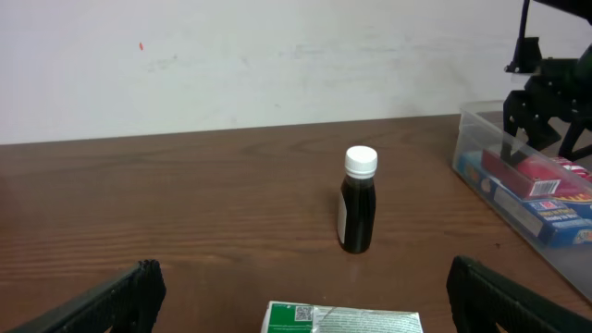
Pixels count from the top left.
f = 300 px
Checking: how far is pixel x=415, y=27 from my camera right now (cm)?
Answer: 54.7 cm.
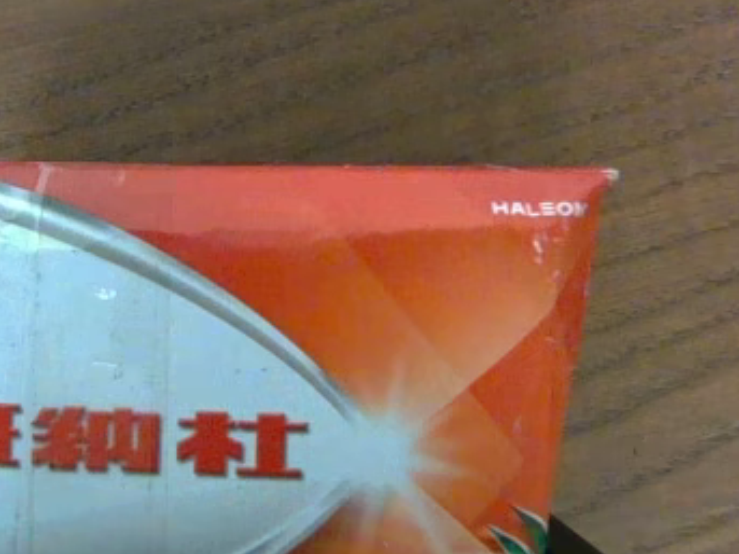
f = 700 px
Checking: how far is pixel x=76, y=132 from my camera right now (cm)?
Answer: 9.4 cm.
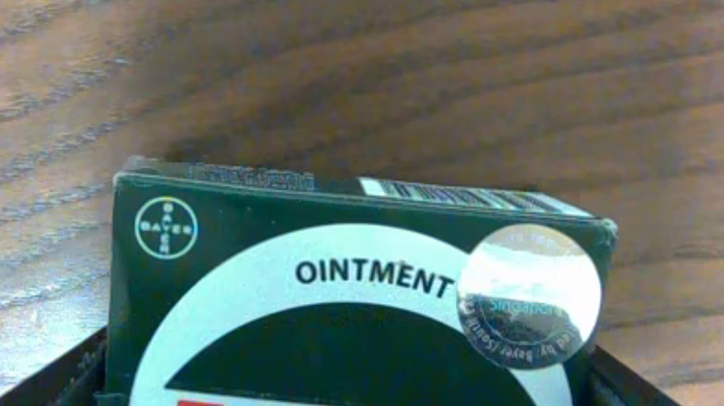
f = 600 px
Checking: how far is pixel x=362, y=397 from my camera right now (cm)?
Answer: 7.4 cm.
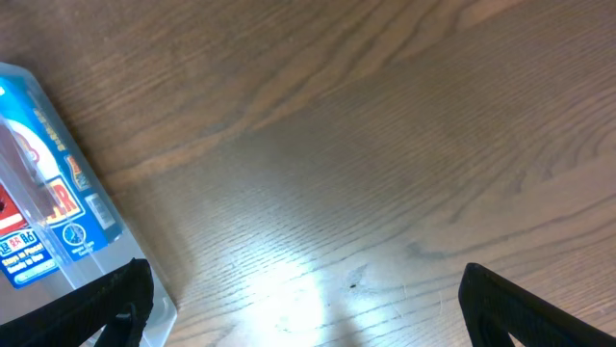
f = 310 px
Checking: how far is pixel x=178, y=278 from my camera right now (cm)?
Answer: 33.5 cm.
